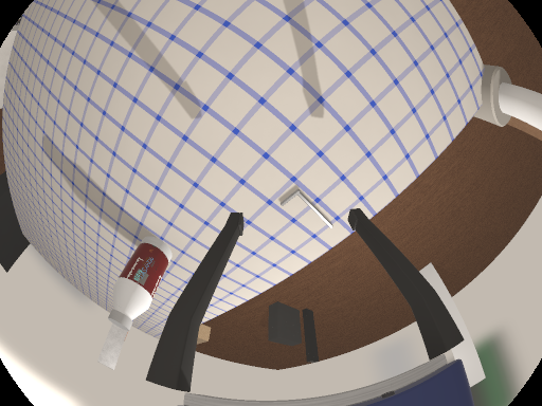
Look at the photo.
How far forward along the gripper's axis does the hex key sit relative to the gripper's fingertips (centimetres)? Use a full sentence.
=> The forward distance from the fingertips along the gripper's pointing direction to the hex key is 4.9 centimetres.
Which is closer to the end-of-arm tool, the bottle or the surface at <79, 194>? Use a full sentence.
=> Of the bottle and the surface at <79, 194>, the one the claw is nearest to is the bottle.
Relative to my fingertips, how far to the side is the hex key (centimetres)? Use a full sentence.
=> The side-to-side move that centers the gripper on the hex key is 2.0 centimetres to the right.
What lateral correction lines the TCP up with the surface at <356, 165> (centimetres)? Use a full sentence.
=> Centering the tool tip on the surface at <356, 165> calls for a sideways translation of 6.8 centimetres to the right.
I need to know whether the surface at <184, 5> is less than 56 centimetres from the hand's fingertips. Yes or no?
=> Yes.
